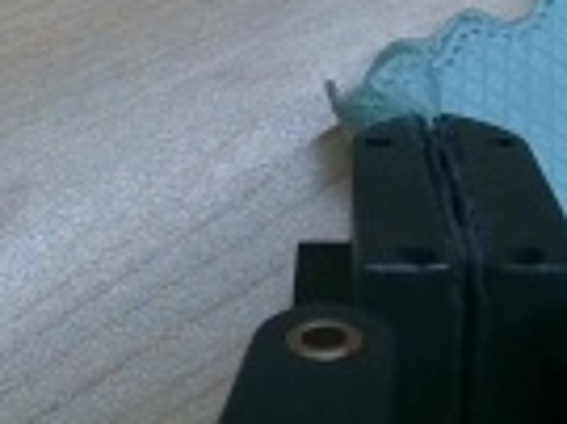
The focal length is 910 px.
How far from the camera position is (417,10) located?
0.125m

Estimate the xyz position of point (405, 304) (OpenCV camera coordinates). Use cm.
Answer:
(1.0, 0.7, 7.4)

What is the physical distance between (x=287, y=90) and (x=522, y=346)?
0.056 metres

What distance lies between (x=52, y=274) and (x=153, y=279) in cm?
1.2

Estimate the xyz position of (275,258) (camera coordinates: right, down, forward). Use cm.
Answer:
(-0.1, 0.5, 11.2)

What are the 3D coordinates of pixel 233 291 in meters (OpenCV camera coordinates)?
(-0.006, 0.009, 0.111)

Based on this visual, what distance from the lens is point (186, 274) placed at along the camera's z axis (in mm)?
111

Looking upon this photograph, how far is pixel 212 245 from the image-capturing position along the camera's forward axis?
113mm

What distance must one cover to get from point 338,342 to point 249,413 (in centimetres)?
1.0

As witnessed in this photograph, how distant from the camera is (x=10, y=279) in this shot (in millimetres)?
110

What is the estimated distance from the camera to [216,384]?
107 millimetres

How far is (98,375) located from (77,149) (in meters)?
0.028

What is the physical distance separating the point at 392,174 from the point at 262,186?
0.103 ft

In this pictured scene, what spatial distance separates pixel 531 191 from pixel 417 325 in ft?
0.061

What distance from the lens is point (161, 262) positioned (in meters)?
0.111

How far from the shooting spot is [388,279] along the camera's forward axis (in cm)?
7.4

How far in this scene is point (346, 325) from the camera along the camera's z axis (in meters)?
0.072

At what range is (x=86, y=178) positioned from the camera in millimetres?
114
